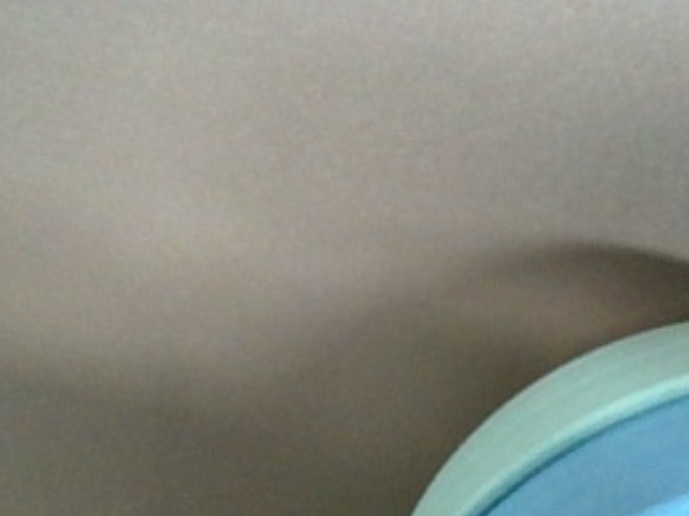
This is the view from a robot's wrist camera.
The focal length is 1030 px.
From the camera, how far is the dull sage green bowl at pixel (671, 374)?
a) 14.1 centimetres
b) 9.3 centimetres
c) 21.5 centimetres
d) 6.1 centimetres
a

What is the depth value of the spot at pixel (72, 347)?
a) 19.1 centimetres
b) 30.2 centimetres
a

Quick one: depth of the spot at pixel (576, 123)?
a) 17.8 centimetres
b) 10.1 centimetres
a

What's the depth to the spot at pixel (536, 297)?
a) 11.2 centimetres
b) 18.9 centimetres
b

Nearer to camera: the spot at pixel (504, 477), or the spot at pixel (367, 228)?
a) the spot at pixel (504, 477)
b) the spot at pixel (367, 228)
a

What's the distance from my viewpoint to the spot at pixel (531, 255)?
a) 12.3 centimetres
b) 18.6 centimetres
b

